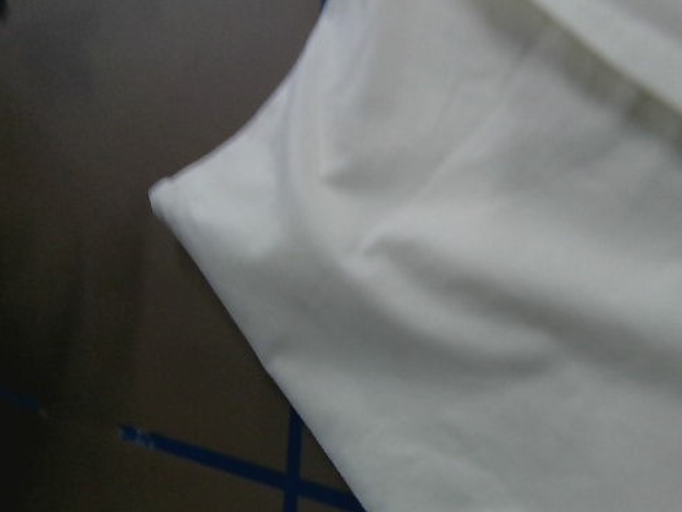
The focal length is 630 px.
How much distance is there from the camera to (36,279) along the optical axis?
542 mm

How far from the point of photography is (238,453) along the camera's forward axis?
15.55 inches

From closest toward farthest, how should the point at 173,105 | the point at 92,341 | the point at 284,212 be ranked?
the point at 284,212 → the point at 173,105 → the point at 92,341

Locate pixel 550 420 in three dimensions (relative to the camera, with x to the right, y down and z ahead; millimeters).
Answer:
(97, 76, 287)

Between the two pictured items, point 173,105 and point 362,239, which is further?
point 173,105

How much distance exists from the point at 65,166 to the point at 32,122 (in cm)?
6.8

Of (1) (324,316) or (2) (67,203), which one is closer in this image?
(1) (324,316)

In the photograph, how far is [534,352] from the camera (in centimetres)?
29.2

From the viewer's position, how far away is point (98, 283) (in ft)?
1.613

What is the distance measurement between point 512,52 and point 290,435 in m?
0.241

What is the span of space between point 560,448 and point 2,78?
57.0 centimetres

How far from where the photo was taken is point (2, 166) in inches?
23.05

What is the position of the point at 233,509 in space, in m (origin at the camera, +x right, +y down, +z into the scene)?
(-0.066, 0.157, 0.396)

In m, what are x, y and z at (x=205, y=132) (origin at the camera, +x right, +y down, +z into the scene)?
(-0.091, -0.083, 0.435)

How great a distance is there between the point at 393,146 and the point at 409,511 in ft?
0.614

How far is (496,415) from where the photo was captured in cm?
30.1

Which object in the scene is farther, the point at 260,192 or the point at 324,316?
the point at 260,192

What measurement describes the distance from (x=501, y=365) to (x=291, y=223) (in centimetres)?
13.4

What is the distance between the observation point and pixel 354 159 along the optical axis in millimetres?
346

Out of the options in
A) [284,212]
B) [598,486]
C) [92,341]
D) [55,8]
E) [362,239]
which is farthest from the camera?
[55,8]

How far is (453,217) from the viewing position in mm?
316

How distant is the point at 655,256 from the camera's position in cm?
26.6

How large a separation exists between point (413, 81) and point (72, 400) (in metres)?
0.357
